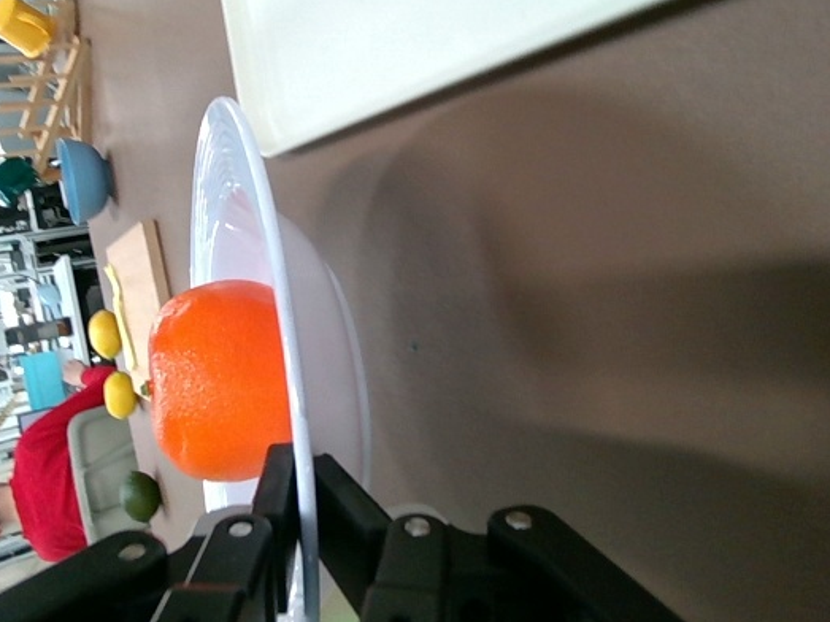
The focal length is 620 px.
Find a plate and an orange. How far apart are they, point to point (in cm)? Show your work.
Plate: pixel (243, 241), depth ~ 27.3 cm
Orange: pixel (218, 389), depth ~ 19.7 cm
Offset across the image ~ 4.9 cm
Depth offset = 27.3 - 19.7 = 7.6 cm
Total distance = sqrt(offset across the image**2 + depth offset**2) = sqrt(4.9**2 + 7.6**2) = 9.0 cm
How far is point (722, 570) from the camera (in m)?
0.174
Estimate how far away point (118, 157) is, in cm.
84.8
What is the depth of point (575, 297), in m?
0.204
